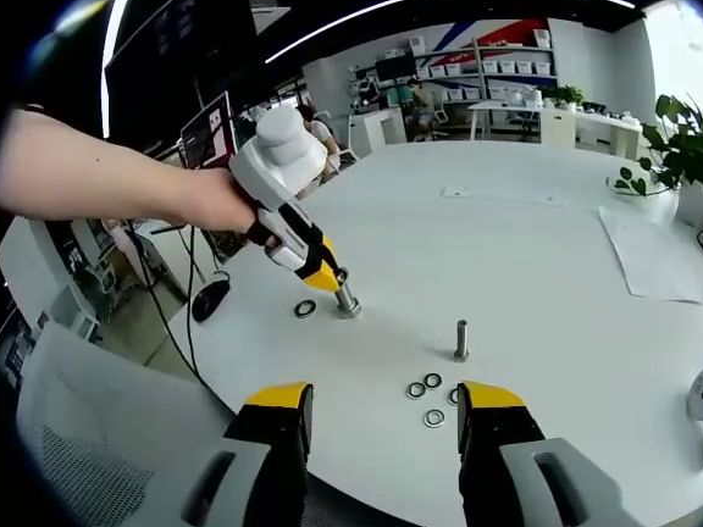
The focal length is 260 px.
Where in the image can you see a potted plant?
(698, 153)

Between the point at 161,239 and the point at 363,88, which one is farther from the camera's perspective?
the point at 363,88

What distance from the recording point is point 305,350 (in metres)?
0.328

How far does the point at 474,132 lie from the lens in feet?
7.924

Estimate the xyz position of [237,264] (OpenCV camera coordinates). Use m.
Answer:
(-0.286, 0.000, 0.603)

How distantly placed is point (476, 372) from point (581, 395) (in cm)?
12.5

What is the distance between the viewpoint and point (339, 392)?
264mm

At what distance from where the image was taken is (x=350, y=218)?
601 mm

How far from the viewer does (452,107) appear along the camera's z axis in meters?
3.951

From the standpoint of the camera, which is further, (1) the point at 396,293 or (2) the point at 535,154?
(2) the point at 535,154

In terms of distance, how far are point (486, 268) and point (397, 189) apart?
0.392m

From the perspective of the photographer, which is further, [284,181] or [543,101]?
[543,101]

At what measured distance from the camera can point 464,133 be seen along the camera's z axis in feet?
12.618

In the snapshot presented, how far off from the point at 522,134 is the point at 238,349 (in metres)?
4.494

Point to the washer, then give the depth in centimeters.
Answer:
[304, 308], 39.8 centimeters

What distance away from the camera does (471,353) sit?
0.250 metres

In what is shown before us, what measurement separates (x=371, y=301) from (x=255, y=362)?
0.192m

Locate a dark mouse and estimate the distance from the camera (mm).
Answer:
[210, 299], 477 mm

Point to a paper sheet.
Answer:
(662, 256)

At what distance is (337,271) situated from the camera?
32.4 centimetres

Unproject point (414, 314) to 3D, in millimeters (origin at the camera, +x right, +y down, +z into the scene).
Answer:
(81, 66, 323)

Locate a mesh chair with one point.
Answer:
[88, 445]
